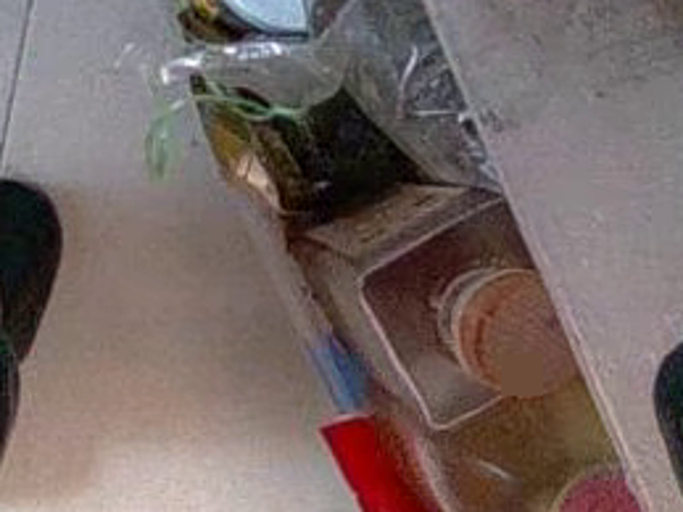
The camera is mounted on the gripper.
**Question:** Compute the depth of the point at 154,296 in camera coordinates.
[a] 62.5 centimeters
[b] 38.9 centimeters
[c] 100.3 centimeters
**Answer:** a

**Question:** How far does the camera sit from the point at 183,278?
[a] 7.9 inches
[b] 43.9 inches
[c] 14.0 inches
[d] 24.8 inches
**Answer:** d

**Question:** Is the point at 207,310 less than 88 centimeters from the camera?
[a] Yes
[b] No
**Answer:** a

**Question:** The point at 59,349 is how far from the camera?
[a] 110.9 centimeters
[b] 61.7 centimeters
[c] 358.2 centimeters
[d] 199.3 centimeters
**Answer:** b

